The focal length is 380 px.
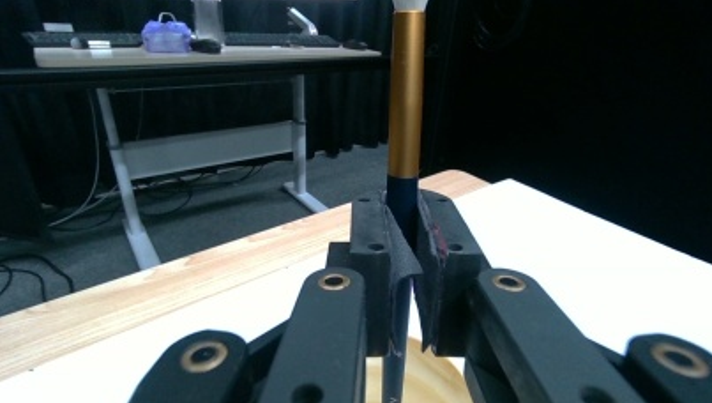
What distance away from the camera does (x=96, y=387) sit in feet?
0.84

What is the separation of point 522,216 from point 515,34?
944 millimetres

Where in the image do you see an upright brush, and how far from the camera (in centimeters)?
[407, 106], 9.6 centimeters

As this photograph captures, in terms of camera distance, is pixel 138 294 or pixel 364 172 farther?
pixel 364 172

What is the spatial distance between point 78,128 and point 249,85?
0.66 m

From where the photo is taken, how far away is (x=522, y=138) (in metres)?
1.25

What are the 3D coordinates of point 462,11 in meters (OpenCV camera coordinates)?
(0.364, -0.651, 1.306)

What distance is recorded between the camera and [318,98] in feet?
6.79

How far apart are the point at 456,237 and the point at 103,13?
69.81 inches

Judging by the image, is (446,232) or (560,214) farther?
(560,214)

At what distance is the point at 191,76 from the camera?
924 millimetres

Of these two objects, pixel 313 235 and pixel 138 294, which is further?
pixel 313 235

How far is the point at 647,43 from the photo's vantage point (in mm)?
913

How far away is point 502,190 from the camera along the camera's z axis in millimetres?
558

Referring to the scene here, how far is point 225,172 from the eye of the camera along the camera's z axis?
2070 mm

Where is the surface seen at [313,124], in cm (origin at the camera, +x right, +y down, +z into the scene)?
(-23.3, -42.4, 211.8)

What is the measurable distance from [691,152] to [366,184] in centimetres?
138.3

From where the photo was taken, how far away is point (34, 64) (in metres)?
0.83
